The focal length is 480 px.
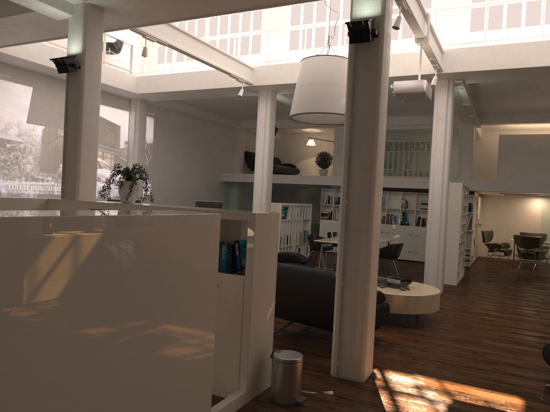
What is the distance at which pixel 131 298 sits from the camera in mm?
3241

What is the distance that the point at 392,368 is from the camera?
236 inches

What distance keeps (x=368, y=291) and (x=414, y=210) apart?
12.4 metres

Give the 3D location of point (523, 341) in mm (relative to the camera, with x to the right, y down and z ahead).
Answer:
(3925, 2147, 7510)

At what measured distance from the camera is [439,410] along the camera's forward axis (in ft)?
15.9

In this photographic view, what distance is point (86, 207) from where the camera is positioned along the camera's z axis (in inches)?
228

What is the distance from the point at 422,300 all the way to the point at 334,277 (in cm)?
250

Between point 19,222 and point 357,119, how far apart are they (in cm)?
394

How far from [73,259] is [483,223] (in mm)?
20060

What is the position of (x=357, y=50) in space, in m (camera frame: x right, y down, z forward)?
(0.96, -1.79, 5.49)

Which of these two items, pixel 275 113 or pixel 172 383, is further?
pixel 275 113

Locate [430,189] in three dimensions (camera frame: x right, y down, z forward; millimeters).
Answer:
(3669, -387, 11238)

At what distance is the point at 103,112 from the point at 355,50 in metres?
10.9

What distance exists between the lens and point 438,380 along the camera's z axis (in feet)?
18.6

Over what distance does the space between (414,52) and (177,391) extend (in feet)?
30.7

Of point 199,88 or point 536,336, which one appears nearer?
point 536,336

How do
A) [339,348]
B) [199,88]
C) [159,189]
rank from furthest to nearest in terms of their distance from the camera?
[159,189] > [199,88] > [339,348]

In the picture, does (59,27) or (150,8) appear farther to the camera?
(59,27)

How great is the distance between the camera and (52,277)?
268 centimetres

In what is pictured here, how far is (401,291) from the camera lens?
324 inches

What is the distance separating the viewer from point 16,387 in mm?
2517

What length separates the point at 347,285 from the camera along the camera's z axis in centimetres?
554

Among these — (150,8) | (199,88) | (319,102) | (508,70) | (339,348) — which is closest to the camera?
(339,348)
